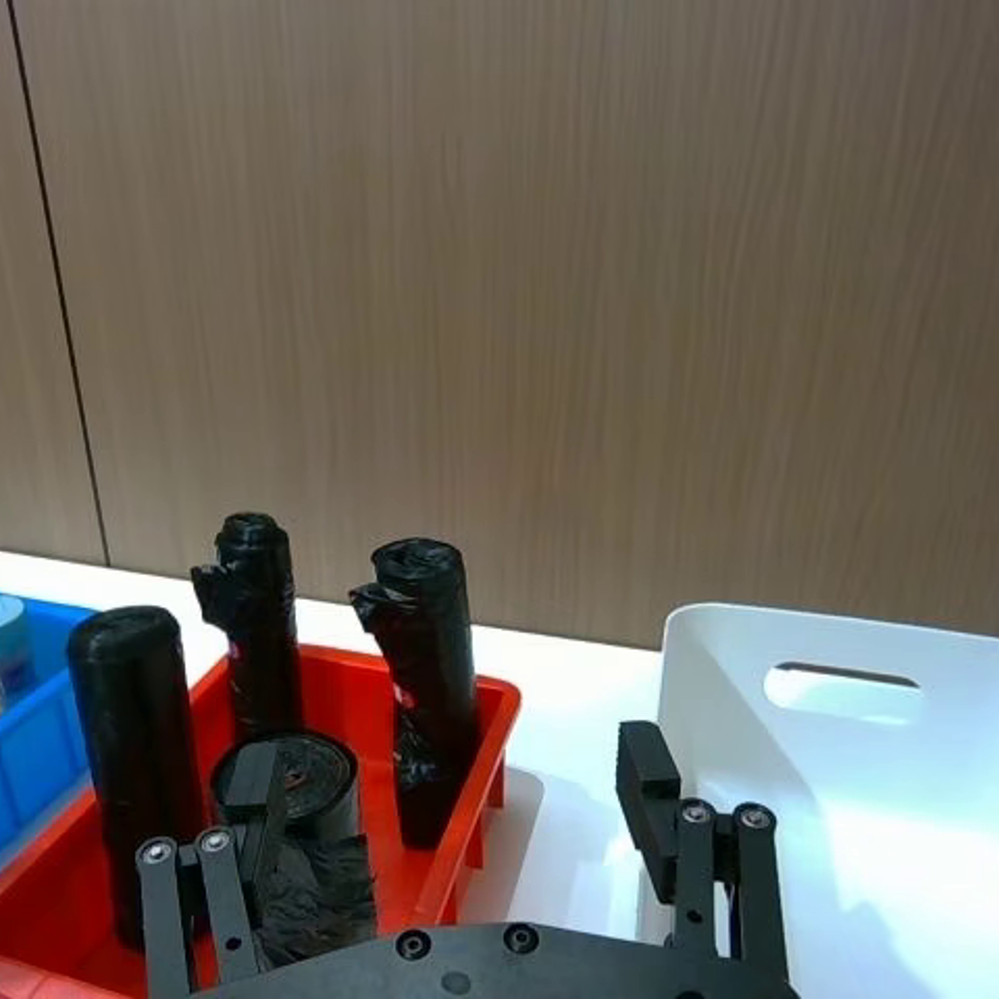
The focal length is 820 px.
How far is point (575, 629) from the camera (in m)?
0.632
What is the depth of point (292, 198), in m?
0.581
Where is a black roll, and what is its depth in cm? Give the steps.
Location: (127, 664)
Edges: (94, 783), (196, 768)
Apparent size = sqrt((196 - 94)**2 + (783 - 768)**2) = 103 px
Physical size ~ 4.2 cm
Distance = focal length * physical size / apparent size = 820 * 4.2 / 103 = 33.4 cm
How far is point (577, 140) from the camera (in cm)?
50.9
